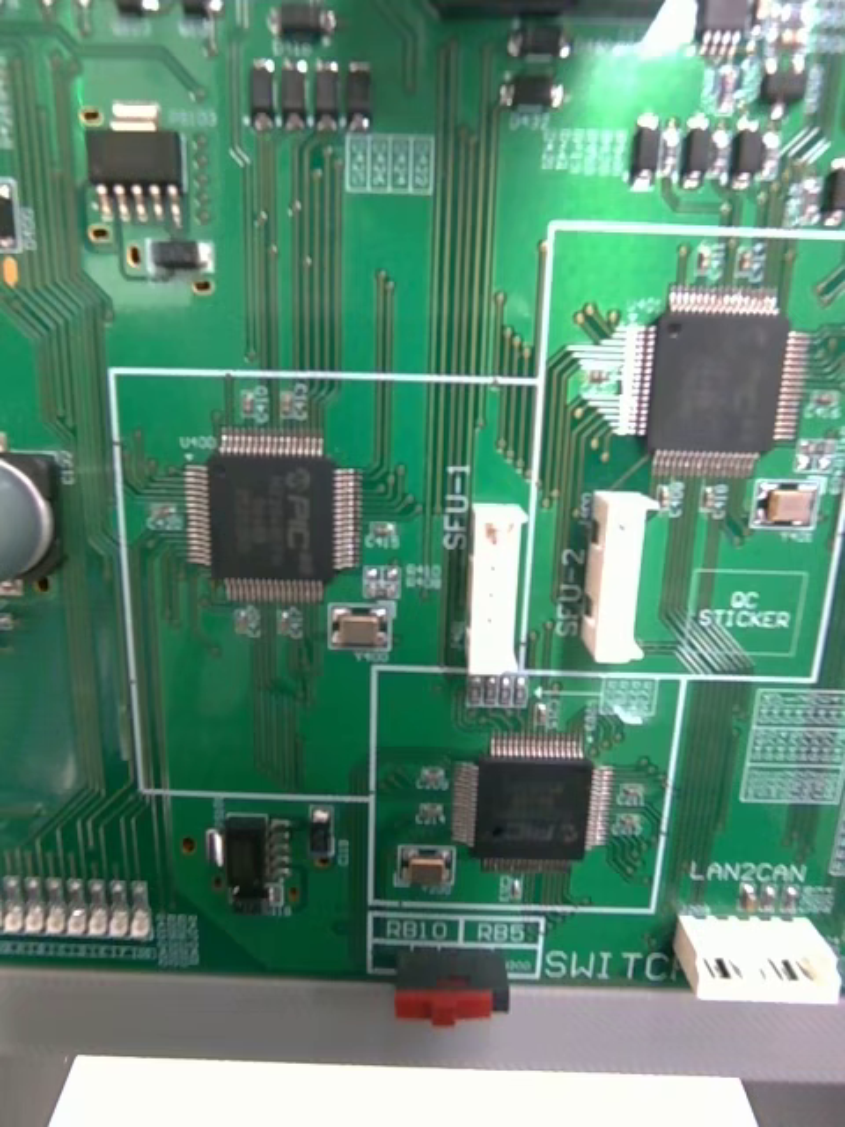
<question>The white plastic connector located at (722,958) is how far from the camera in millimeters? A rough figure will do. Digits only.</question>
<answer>61</answer>
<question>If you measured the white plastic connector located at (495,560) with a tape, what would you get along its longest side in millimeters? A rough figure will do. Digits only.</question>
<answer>13</answer>
